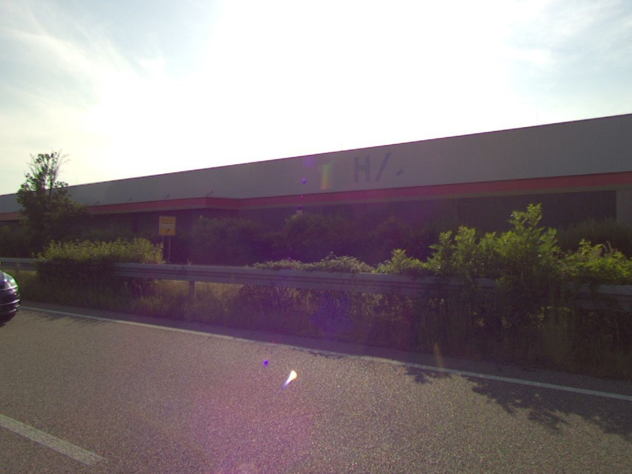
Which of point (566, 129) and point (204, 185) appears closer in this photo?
point (566, 129)

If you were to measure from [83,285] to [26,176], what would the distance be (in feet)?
174

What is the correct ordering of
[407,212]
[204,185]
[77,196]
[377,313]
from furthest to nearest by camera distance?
[77,196]
[204,185]
[407,212]
[377,313]

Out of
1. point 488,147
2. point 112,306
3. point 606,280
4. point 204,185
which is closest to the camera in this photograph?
point 606,280

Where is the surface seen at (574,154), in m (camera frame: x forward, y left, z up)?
(35.51, -16.39, 5.14)

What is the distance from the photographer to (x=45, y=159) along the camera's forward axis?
2313 inches

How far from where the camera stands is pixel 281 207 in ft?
165

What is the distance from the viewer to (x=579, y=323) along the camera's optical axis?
640 centimetres

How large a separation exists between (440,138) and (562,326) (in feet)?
116

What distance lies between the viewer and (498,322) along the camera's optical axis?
7096 millimetres

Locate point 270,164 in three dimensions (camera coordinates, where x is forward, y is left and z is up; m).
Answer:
(50.86, 4.32, 6.64)

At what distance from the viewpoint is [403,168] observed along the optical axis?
4271 centimetres

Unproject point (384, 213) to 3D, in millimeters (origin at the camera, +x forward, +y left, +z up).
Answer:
(43978, -5389, 1869)

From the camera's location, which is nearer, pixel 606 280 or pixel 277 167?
pixel 606 280

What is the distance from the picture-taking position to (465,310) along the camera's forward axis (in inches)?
287

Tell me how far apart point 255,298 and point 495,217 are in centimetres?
3174

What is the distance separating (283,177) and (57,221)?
83.5ft

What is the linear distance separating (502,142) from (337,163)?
13697 mm

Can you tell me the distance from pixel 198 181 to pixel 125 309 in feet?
157

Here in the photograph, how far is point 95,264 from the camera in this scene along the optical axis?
40.4ft

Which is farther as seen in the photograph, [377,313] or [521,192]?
[521,192]

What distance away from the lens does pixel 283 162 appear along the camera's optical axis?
49953mm

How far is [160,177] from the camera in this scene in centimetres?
6067
